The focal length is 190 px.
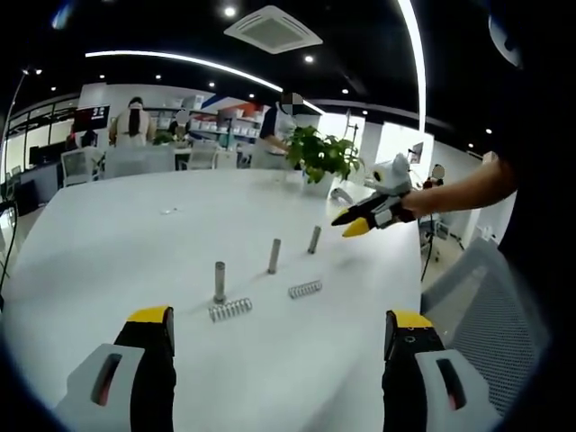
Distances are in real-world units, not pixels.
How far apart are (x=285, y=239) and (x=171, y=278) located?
0.823 ft

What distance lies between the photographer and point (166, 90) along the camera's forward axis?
3008 mm

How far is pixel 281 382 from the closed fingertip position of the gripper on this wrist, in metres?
0.093

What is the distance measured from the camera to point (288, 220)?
52.7 centimetres

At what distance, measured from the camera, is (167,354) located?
0.057m

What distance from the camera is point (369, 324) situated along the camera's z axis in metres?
0.215

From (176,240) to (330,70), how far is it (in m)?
4.441

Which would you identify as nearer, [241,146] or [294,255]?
[294,255]

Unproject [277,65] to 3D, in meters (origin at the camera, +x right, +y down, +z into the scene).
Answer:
(-0.173, -3.584, 3.218)

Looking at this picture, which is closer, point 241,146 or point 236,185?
point 236,185

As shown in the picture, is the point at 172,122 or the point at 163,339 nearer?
the point at 163,339

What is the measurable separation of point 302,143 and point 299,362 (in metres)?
0.849

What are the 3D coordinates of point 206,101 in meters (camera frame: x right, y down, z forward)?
(-2.001, -3.100, 3.815)

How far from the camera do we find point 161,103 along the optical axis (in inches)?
121.62

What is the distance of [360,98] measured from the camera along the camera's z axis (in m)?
3.869

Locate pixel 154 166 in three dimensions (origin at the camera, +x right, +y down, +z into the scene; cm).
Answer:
(-77.2, -33.7, 89.3)

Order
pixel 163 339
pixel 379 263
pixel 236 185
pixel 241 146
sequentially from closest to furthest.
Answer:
pixel 163 339, pixel 379 263, pixel 236 185, pixel 241 146

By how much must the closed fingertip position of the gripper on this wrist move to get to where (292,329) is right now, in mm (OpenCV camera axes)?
(5, 67, 83)

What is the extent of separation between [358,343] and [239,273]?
19.8 cm

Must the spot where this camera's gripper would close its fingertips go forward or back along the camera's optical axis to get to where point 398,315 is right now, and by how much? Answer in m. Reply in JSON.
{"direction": "back", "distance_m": 0.027}

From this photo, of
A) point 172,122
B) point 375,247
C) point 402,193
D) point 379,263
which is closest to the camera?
point 402,193

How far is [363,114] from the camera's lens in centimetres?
437.9

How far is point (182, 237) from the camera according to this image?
1.111 ft

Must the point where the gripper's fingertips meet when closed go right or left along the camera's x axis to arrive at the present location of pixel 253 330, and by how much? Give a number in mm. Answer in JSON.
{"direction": "left", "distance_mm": 39}

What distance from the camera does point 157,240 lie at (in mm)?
304

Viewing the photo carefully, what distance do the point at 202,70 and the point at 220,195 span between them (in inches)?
194.00

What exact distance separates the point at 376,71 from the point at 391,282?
13.358ft
